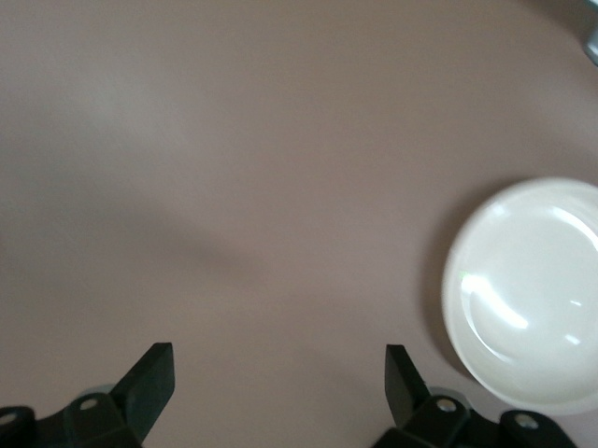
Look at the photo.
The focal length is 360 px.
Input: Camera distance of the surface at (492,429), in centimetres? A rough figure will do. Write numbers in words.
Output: ten centimetres
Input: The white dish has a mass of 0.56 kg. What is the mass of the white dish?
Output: 0.56 kg
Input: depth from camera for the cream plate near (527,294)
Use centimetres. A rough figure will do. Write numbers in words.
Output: thirty-one centimetres
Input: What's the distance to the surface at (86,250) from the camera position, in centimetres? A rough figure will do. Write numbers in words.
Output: thirty-one centimetres
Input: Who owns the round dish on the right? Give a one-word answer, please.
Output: Unknown
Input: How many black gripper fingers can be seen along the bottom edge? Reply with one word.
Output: Two
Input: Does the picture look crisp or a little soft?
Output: A little soft
